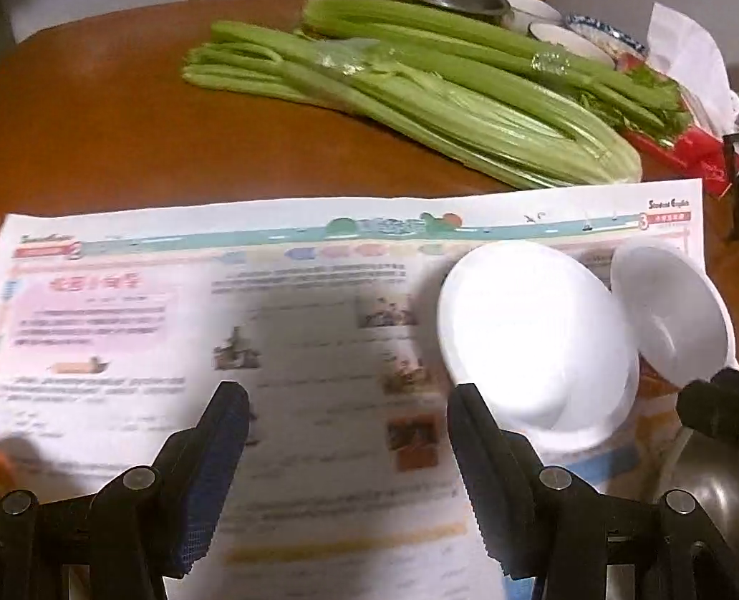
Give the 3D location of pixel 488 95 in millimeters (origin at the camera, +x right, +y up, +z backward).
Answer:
(93, 157, -309)

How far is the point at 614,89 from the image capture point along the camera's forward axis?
0.316 m

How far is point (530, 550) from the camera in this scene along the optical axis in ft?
0.214

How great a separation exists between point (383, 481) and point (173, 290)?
0.152 meters

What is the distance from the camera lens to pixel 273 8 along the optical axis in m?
0.468

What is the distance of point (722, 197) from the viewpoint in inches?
16.03

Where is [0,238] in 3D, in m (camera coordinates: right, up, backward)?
(-0.256, 0.039, -0.226)

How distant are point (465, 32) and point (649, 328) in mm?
311

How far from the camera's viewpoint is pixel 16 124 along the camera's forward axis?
0.955ft

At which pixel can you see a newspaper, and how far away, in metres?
[132,303], 0.223 metres

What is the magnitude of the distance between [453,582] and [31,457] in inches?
8.41

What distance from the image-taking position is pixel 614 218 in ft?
0.992

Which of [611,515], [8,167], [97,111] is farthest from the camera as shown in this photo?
[97,111]

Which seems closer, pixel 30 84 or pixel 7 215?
pixel 7 215

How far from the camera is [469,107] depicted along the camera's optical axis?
302mm

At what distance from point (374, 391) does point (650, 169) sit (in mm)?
399

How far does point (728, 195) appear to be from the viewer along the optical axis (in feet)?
1.357

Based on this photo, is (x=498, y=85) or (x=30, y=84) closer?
(x=498, y=85)
